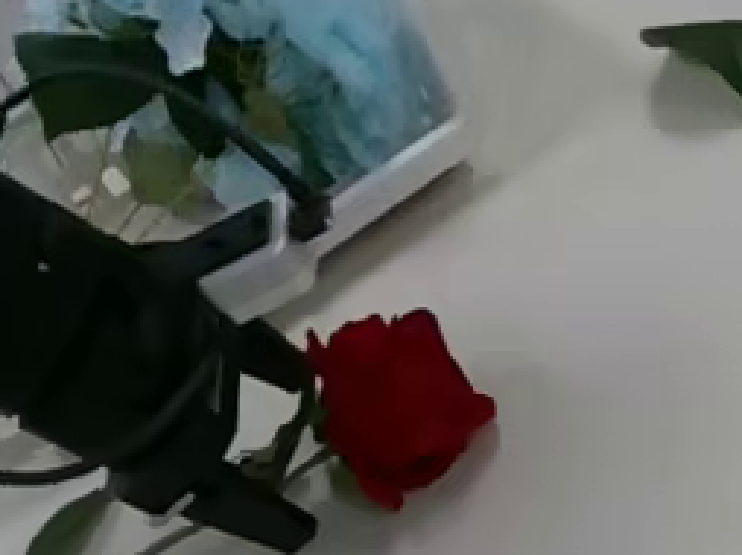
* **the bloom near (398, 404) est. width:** 6.7cm
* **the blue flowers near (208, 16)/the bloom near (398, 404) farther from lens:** the blue flowers
